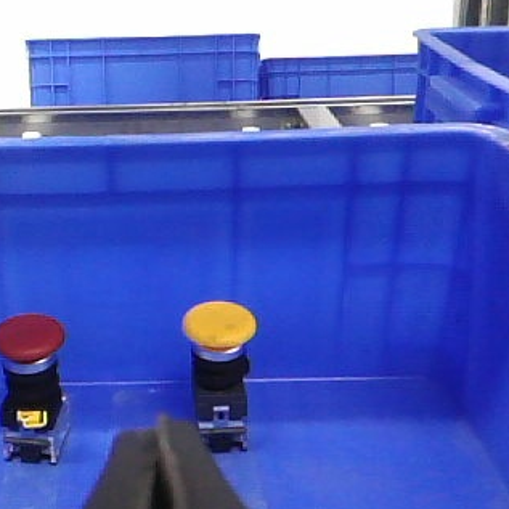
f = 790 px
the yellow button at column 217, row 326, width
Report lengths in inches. 1.5 inches.
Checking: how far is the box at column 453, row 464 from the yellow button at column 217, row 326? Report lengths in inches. 5.8 inches.
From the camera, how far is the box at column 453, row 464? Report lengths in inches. 16.7 inches.
